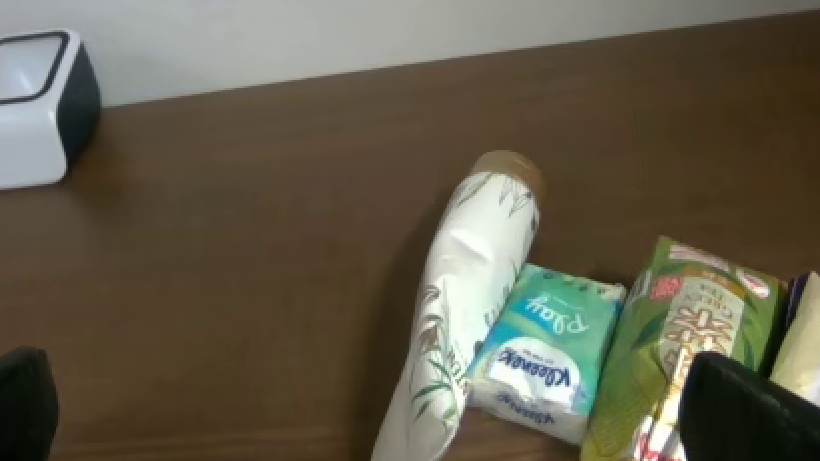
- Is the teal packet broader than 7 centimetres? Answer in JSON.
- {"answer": false}
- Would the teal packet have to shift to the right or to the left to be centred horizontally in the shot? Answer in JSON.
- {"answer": "left"}
